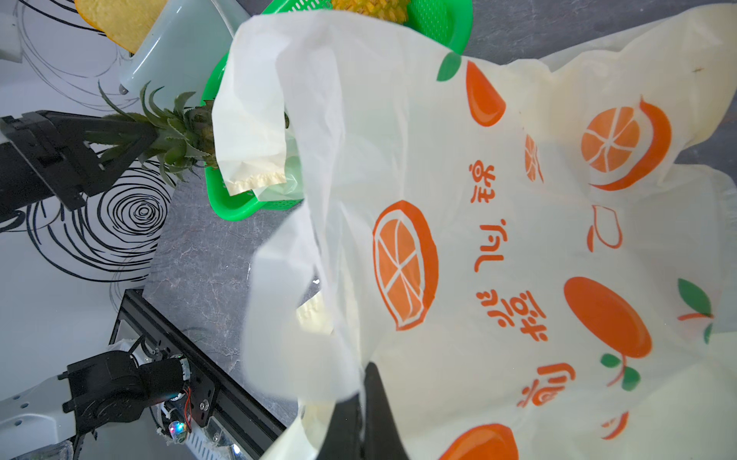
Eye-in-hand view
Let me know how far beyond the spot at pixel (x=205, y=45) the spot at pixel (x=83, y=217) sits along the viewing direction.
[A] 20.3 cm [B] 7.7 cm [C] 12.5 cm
C
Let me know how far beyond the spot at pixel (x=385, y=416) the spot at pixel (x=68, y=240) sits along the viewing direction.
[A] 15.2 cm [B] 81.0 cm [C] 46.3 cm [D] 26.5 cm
C
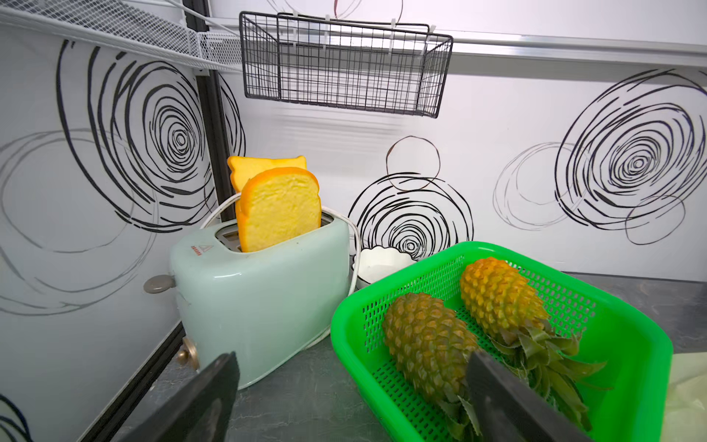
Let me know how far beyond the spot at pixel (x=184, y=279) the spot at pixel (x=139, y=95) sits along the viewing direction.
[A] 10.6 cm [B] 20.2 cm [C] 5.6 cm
A
